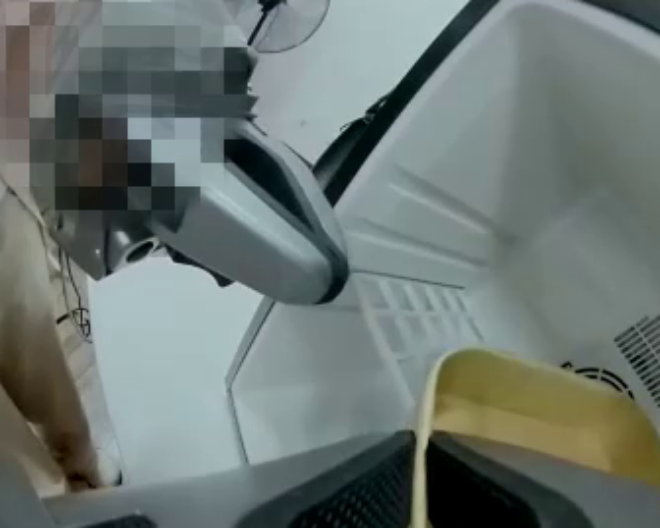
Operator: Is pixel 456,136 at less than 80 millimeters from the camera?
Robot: No
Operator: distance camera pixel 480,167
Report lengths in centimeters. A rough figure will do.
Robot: Approximately 17 centimeters
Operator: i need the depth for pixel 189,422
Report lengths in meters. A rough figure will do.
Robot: Approximately 0.32 meters
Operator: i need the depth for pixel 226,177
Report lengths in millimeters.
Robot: Approximately 115 millimeters
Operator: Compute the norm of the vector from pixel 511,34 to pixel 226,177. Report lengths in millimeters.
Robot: Approximately 143 millimeters
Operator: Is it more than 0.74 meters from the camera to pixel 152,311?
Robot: No
